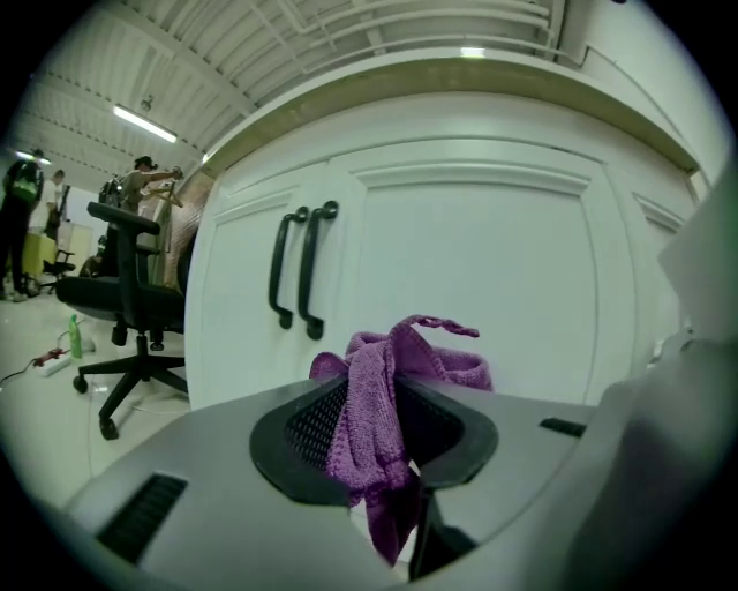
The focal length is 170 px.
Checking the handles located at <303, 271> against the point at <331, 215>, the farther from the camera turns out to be the point at <331, 215>.
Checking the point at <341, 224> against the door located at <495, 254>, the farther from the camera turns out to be the point at <341, 224>.
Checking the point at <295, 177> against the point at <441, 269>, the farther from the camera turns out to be the point at <295, 177>.
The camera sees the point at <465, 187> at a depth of 4.6in.
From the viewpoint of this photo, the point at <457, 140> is 4.6in away.
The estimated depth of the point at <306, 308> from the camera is 5.0in.
